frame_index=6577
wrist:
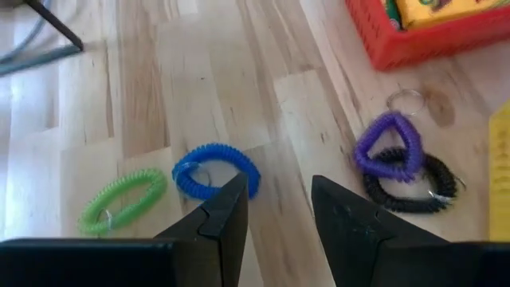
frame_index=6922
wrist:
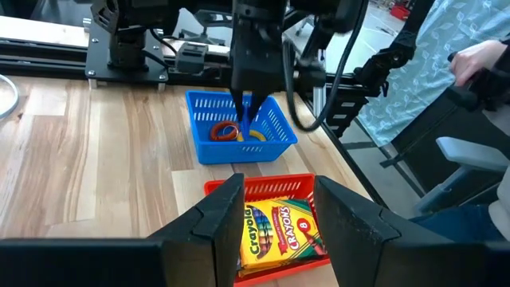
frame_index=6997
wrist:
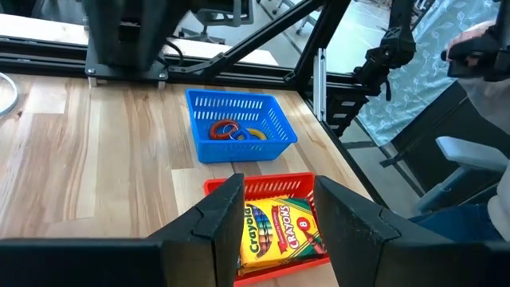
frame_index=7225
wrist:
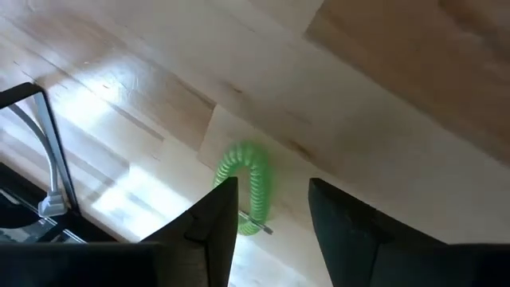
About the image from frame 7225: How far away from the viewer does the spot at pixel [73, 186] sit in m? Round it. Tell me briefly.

That's 0.26 m.

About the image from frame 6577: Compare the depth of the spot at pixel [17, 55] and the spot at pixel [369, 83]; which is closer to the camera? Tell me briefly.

Looks like the spot at pixel [369, 83].

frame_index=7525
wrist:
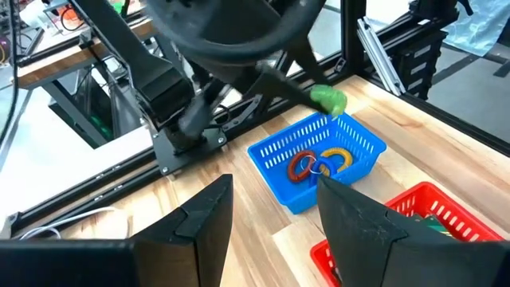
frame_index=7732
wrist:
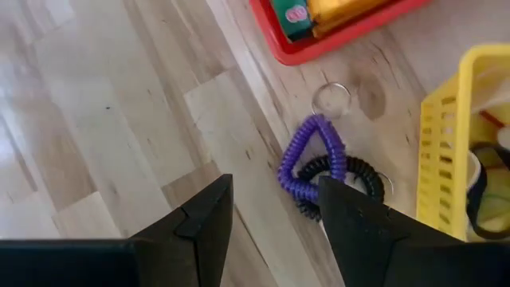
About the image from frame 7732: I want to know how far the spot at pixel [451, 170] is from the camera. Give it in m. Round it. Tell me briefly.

0.11 m from the camera.

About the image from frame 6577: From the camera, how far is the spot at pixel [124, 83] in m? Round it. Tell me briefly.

0.22 m from the camera.

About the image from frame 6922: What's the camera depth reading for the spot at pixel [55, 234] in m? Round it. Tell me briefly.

It's about 0.26 m away.

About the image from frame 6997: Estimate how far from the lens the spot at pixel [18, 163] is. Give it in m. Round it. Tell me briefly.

I'd say 0.29 m.

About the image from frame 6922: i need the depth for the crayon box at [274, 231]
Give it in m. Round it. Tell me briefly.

Estimated at 0.29 m.

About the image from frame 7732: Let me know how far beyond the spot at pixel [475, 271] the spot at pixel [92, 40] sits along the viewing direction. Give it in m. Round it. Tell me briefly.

That's about 0.14 m.

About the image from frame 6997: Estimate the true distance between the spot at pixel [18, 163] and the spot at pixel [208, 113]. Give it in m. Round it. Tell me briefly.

About 0.25 m apart.

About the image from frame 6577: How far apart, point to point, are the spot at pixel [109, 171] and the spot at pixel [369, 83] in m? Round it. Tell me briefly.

0.21 m

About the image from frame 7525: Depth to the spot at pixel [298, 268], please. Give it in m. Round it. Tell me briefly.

0.31 m, roughly.

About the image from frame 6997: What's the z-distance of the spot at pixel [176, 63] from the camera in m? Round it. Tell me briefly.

Roughly 0.51 m from the viewpoint.

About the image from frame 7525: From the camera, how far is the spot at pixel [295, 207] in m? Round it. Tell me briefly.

It's roughly 0.33 m from the lens.

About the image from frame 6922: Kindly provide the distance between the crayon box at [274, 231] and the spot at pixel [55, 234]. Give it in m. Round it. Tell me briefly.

The distance is about 0.23 m.

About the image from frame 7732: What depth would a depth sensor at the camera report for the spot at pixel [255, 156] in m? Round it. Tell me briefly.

0.17 m from the camera.

